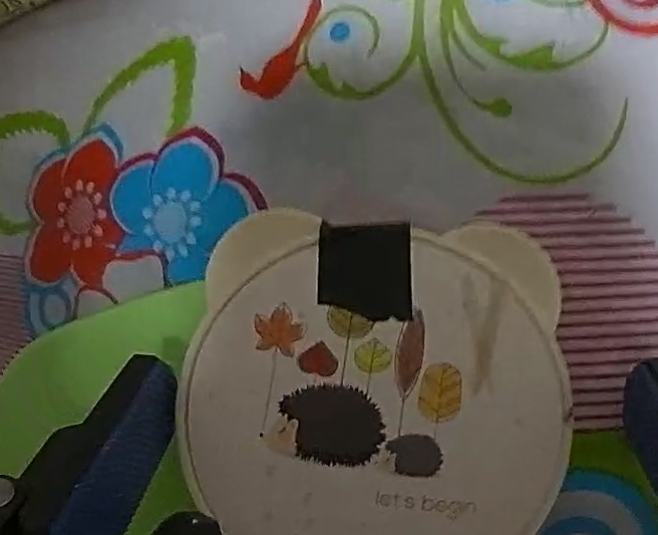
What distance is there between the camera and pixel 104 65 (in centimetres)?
16.0

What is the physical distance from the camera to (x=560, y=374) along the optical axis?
0.107 meters

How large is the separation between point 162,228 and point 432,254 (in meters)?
0.066

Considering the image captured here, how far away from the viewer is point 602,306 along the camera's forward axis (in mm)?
118

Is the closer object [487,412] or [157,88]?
[487,412]

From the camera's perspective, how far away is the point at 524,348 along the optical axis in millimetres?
109

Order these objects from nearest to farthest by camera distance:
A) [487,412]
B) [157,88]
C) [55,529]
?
[55,529]
[487,412]
[157,88]

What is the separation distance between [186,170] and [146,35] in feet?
0.149

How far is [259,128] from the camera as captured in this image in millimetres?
144

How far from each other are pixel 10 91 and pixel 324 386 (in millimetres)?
135

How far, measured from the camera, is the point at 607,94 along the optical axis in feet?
0.414

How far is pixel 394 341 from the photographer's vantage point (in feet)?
0.366

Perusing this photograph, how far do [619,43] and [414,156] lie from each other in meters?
0.057

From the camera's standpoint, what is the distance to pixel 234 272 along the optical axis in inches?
4.71

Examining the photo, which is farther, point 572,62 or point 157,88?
point 157,88

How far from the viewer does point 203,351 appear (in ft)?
0.384

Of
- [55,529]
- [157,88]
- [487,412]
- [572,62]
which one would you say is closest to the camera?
[55,529]

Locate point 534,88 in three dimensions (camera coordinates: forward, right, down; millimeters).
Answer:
(130, 46, -40)

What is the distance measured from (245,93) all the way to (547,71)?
0.239ft

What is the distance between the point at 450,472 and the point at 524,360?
24mm

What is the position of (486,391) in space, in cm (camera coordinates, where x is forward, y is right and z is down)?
(10.7, 2.8, 2.3)

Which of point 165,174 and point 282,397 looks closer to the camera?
point 282,397

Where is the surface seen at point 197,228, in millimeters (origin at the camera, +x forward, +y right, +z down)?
(142, -31, -9)
